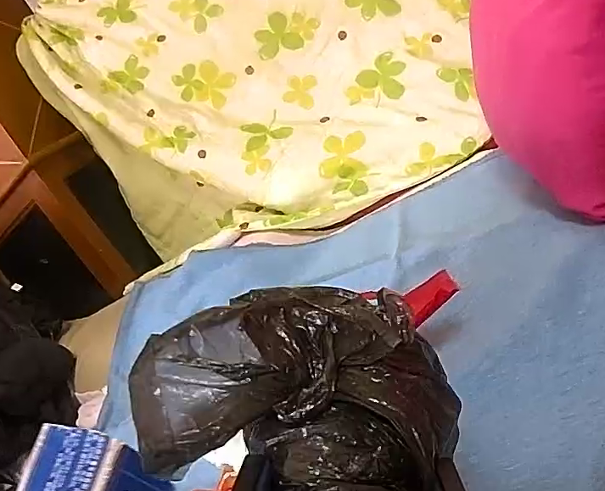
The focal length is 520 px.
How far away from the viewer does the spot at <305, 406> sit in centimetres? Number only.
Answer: 11
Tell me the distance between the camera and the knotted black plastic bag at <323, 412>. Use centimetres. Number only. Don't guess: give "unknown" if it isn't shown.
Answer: 11
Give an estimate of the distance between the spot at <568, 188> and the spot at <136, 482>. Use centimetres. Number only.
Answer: 40
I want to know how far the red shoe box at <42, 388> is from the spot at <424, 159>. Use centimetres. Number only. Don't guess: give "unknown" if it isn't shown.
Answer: unknown
